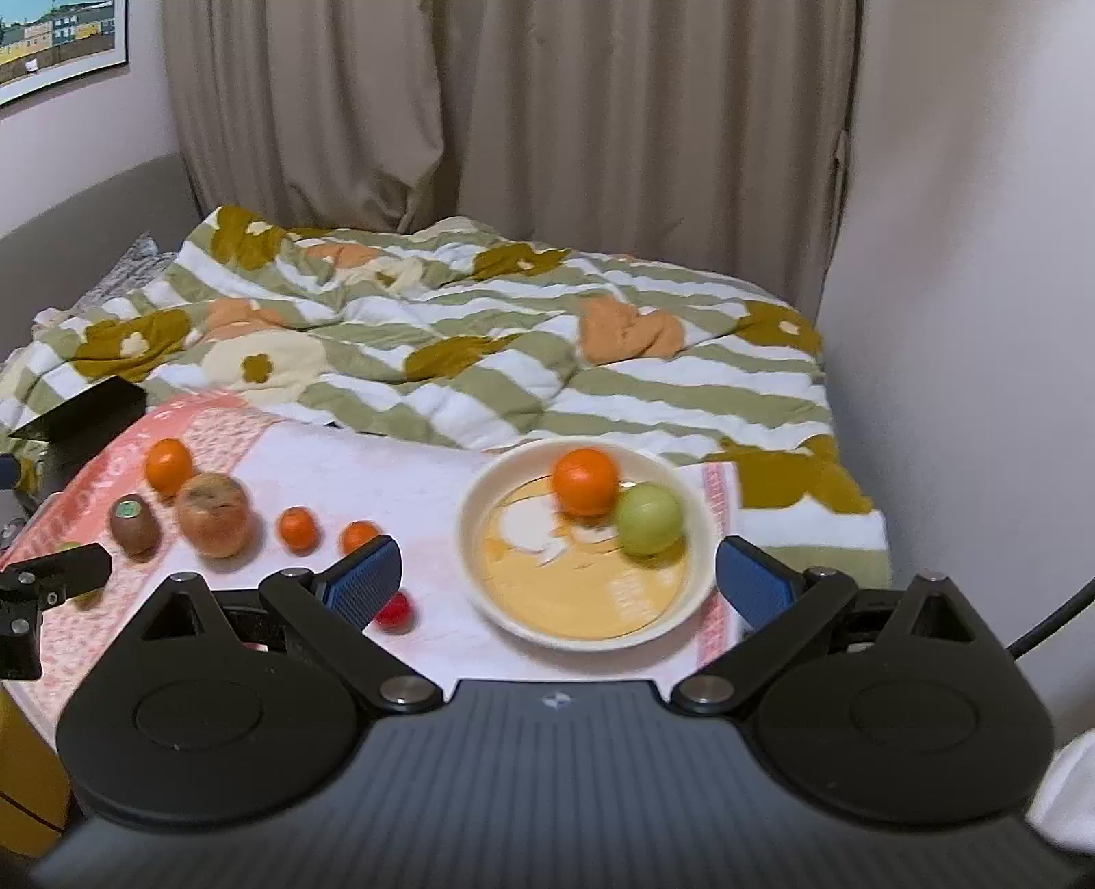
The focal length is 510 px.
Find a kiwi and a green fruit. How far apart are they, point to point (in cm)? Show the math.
Kiwi: pixel (133, 525), depth: about 33.0 cm
Green fruit: pixel (649, 518), depth: about 36.3 cm
Gap across the image: about 44.0 cm
Depth gap = 36.3 - 33.0 = 3.3 cm
Straight-line distance = sqrt(gap across the image^2 + depth gap^2) = sqrt(44.0^2 + 3.3^2) = 44.1 cm
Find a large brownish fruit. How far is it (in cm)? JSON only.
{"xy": [213, 513], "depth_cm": 32.8}
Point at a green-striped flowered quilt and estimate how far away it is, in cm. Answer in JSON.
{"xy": [480, 356], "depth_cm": 88.0}
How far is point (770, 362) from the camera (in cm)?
93.0
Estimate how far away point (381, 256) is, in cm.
120.7
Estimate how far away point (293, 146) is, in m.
1.258
